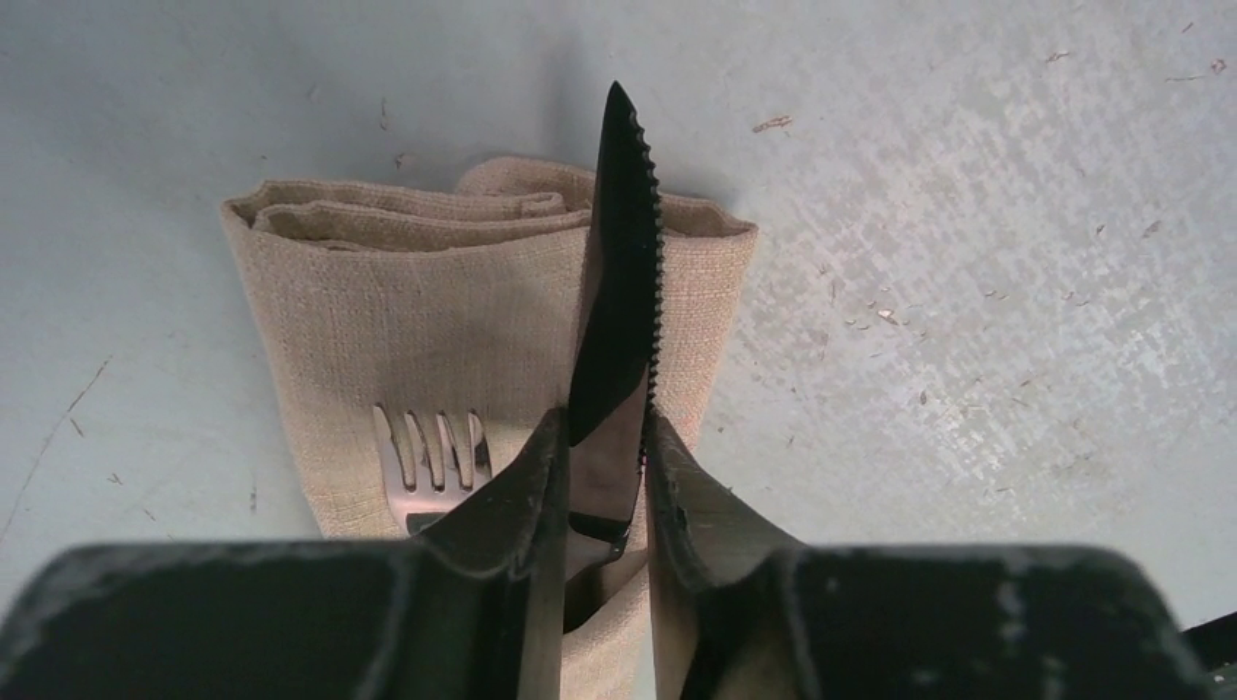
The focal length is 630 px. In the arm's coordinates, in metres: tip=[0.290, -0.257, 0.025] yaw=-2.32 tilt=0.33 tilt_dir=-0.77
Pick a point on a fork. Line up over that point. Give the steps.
Fork: pixel (423, 499)
Where the gripper would land: (615, 427)
Offset right in the image ≈ -0.047 m
Offset up in the image ≈ -0.017 m
Image right, in the arm's axes = (cos(yaw), sin(yaw)) = (cos(-2.32), sin(-2.32)) = (-0.681, -0.732)
Image up, in the arm's axes = (-sin(yaw), cos(yaw)) = (0.732, -0.681)
Move = offset right × image right + offset up × image up = -0.047 × (-0.681, -0.732) + (-0.017) × (0.732, -0.681) = (0.020, 0.046) m
Target = tip + move = (0.290, -0.257) + (0.020, 0.046) = (0.310, -0.211) m
Distance to move = √(0.020² + 0.046²) = 0.050 m
Lined up already (within 0.02 m)? 0.050 ≥ 0.02, so no
